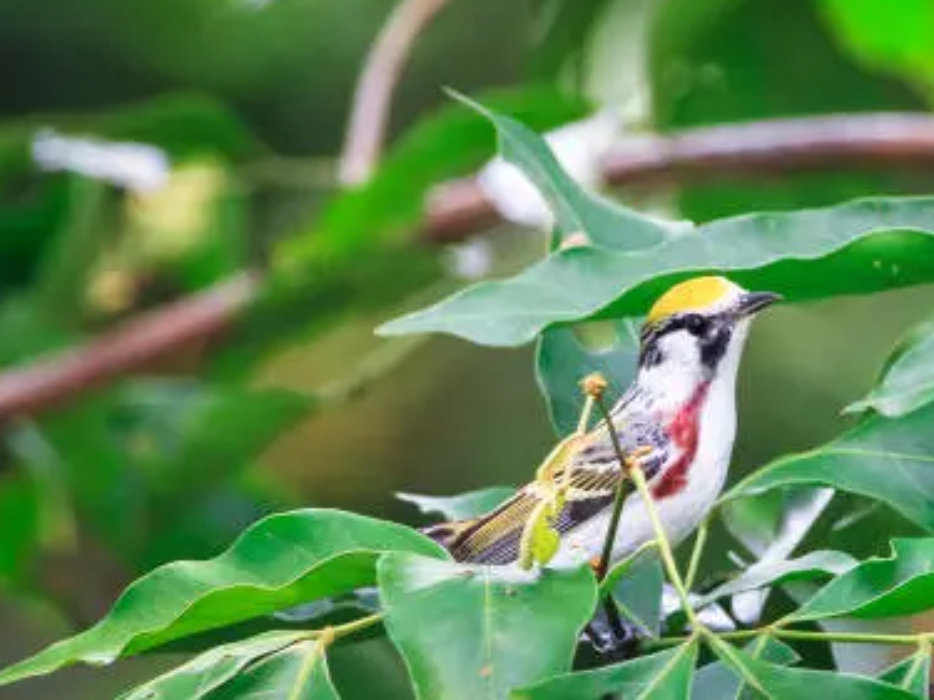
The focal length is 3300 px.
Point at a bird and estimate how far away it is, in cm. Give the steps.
Location: (646, 437)
Edges: (521, 564), (773, 295)
Size in the image = sqrt((773 - 521)^2 + (564 - 295)^2) = 369 px
True size: about 6.7 cm
Distance = focal length * true size / size in the image = 3300 * 6.7 / 369 = 59.9 cm
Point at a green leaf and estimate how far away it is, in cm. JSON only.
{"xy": [753, 262], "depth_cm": 47.9}
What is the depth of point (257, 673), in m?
0.442
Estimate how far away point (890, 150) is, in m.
0.819
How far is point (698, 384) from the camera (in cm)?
62.0
